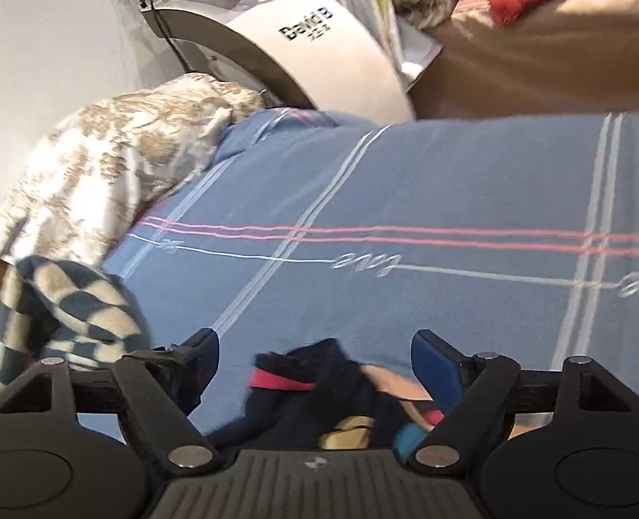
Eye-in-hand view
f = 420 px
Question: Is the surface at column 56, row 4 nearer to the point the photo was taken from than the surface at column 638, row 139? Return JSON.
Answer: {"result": false}

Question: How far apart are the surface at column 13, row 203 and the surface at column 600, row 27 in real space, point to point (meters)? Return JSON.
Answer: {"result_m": 1.480}

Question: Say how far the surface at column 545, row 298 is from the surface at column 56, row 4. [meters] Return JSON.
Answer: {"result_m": 1.257}

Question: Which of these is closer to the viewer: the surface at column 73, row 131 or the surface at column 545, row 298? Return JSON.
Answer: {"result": "surface at column 545, row 298"}

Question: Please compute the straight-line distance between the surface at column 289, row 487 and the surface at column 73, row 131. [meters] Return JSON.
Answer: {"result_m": 0.986}

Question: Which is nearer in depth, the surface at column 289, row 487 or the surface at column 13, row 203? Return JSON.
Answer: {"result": "surface at column 289, row 487"}

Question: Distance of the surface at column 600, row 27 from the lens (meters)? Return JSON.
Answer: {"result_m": 0.722}

